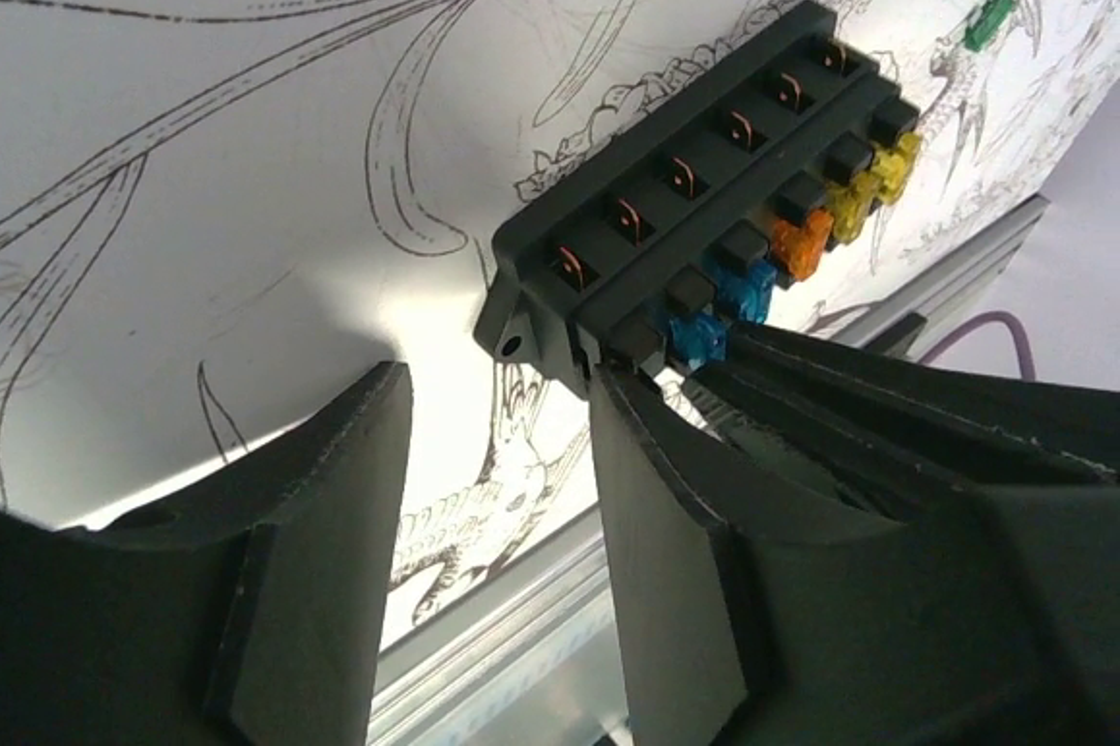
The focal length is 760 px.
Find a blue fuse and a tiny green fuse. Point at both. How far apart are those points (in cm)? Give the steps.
Blue fuse: pixel (697, 335), depth ≈ 14.8 cm
Tiny green fuse: pixel (985, 22), depth ≈ 24.4 cm
Gap in the image plane ≈ 15.3 cm
Depth gap = 24.4 - 14.8 = 9.6 cm
Total distance = sqrt(gap in the image plane^2 + depth gap^2) = sqrt(15.3^2 + 9.6^2) = 18.1 cm
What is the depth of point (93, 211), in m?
0.091
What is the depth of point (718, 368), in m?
0.149
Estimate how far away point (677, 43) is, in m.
0.147
